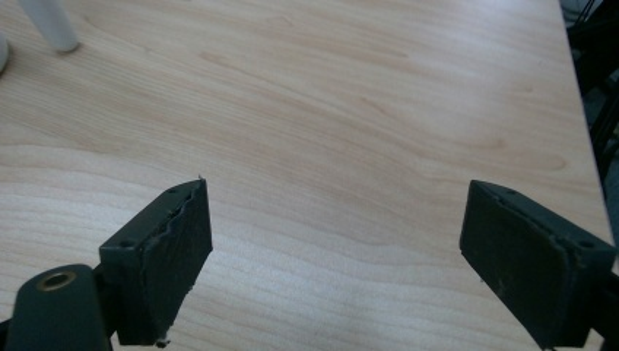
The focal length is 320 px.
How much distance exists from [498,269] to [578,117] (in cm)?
22.2

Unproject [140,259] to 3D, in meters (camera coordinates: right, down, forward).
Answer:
(-0.033, 0.016, 0.061)

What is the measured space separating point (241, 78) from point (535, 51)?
0.24 metres

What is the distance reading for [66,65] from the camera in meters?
0.20

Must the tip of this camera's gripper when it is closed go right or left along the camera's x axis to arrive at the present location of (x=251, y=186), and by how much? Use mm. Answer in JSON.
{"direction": "left", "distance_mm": 40}

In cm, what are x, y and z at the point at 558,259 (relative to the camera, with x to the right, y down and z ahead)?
(5.0, 1.7, 6.3)

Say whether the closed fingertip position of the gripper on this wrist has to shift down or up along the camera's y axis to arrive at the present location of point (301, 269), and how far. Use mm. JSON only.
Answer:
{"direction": "down", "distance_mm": 38}

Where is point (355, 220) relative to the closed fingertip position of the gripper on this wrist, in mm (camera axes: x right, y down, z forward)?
(17, 15, 60)

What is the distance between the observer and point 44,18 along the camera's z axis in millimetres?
185

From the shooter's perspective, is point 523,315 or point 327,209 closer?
point 523,315

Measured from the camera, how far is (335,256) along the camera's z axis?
161 millimetres

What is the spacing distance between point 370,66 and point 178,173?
152 millimetres

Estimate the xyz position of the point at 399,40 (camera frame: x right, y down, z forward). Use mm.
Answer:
(72, -108, 251)

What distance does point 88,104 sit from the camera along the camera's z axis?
19.0 centimetres

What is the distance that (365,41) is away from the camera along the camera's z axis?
9.67 inches

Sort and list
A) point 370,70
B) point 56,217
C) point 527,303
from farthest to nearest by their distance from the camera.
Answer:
point 370,70 > point 56,217 > point 527,303

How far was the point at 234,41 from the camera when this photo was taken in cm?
23.0

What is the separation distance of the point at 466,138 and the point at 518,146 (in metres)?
0.04

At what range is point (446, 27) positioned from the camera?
0.27 meters

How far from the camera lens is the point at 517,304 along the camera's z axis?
0.247 ft

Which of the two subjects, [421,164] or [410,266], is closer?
[410,266]

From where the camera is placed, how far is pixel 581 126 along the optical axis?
227 mm

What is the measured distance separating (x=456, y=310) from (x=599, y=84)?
128.5 cm

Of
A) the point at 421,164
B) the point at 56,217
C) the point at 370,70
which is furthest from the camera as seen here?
the point at 370,70

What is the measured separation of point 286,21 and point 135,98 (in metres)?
0.13

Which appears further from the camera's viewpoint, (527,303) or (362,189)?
(362,189)

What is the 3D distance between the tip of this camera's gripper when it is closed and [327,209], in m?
0.06
